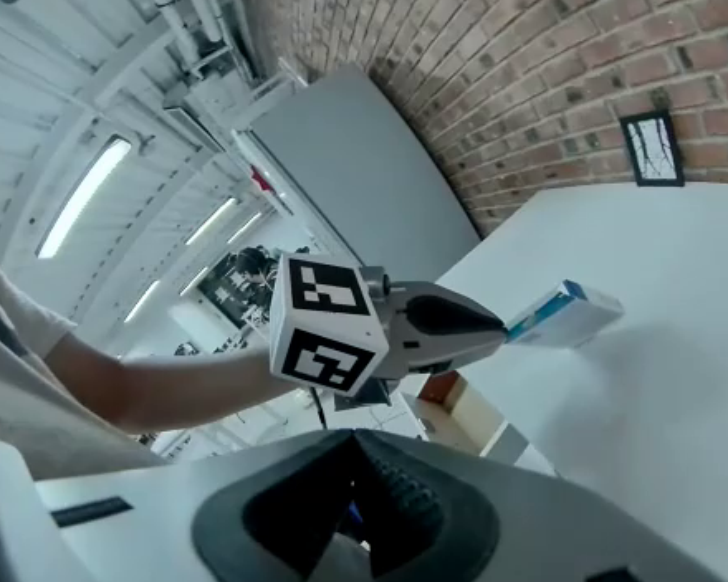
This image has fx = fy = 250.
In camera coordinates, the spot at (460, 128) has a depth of 30.6 in.
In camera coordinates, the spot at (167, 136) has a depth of 80.3 in.
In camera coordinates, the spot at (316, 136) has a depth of 32.9 in.
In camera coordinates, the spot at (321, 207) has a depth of 35.0 in.
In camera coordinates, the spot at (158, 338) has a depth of 159.3 in.
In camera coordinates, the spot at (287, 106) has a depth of 31.1 in.
